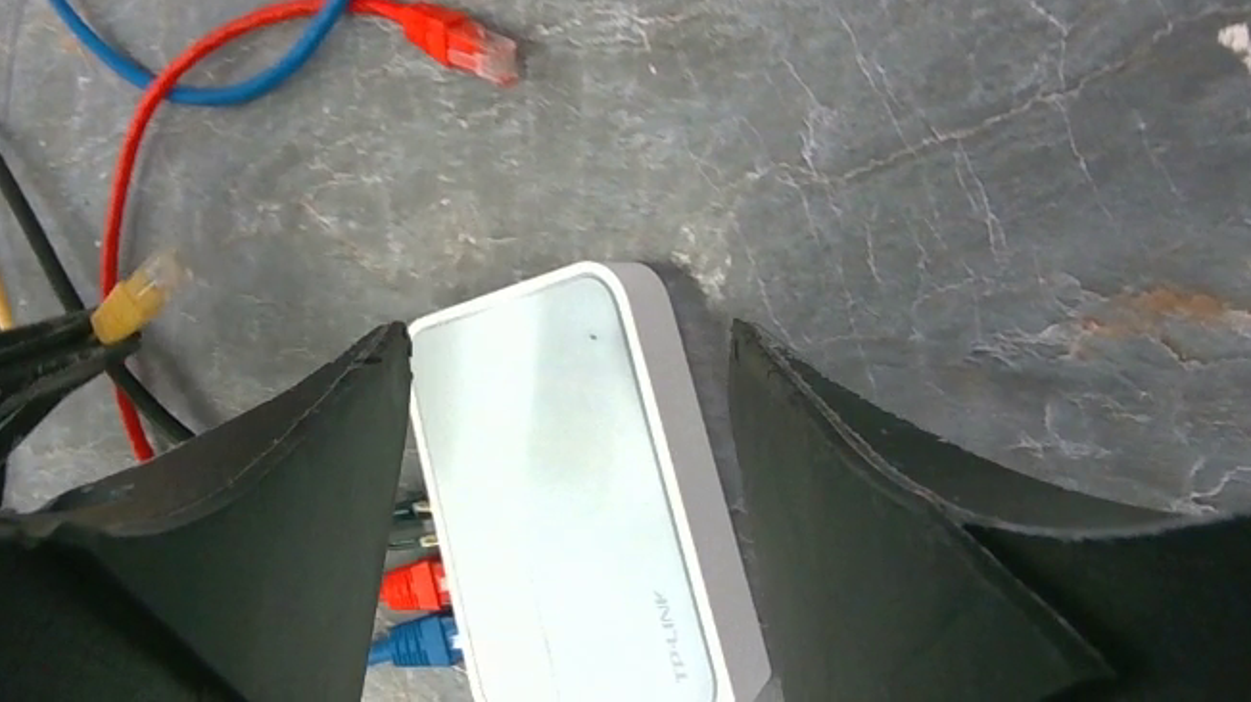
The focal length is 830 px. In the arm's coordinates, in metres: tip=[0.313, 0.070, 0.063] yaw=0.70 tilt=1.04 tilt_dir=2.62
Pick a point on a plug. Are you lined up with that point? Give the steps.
Plug: at (451, 39)
Going straight down, the gripper lands at: (667, 331)
Gap right in the picture ≈ -0.063 m
Gap up in the picture ≈ 0.076 m
Picture right, in the arm's axes = (cos(yaw), sin(yaw)) = (cos(0.70), sin(0.70)) = (0.765, 0.644)
Picture up, in the arm's axes = (-sin(yaw), cos(yaw)) = (-0.644, 0.765)
Move = gap right · picture right + gap up · picture up = -0.063 · (0.765, 0.644) + 0.076 · (-0.644, 0.765) = (-0.097, 0.018) m
New position = tip + move = (0.313, 0.070) + (-0.097, 0.018) = (0.216, 0.088) m
Distance to move = √((-0.097)² + 0.018²) = 0.099 m
Lined up (within 0.02 m)? 0.099 ≥ 0.02, so no
